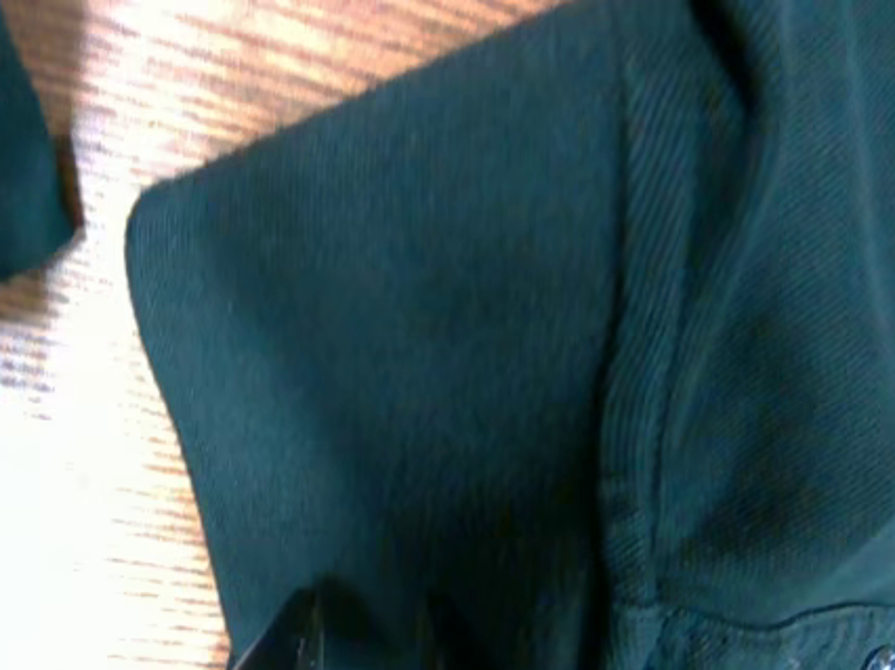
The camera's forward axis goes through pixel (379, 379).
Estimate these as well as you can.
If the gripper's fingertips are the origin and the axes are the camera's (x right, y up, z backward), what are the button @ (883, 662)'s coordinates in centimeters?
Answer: (10.0, -2.2, -3.6)
